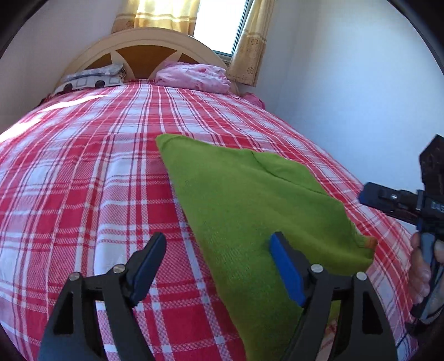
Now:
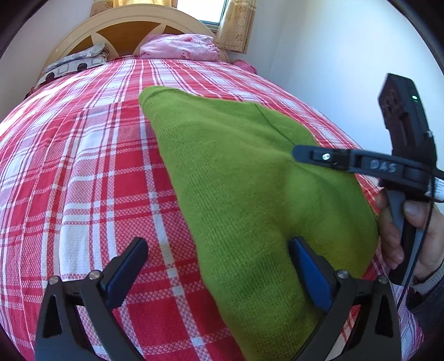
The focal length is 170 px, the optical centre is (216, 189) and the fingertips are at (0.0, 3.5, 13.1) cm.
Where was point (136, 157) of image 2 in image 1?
[165, 189]
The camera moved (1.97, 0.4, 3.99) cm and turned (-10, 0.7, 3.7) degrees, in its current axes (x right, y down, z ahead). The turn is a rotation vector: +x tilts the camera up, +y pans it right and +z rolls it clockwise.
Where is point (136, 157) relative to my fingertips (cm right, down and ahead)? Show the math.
Same point in image 1: (165, 189)
Lens distortion: too large to triangulate
Depth ≈ 17.5 cm
Right of the camera ≈ -9.1 cm
Down from the camera ≈ -3.7 cm
From the fingertips = (right, down, depth) - fingertips = (-9.1, -3.7, 17.5) - (0.0, 3.5, 13.1) = (-9.1, -7.2, 4.4) cm
Between the fingers? no
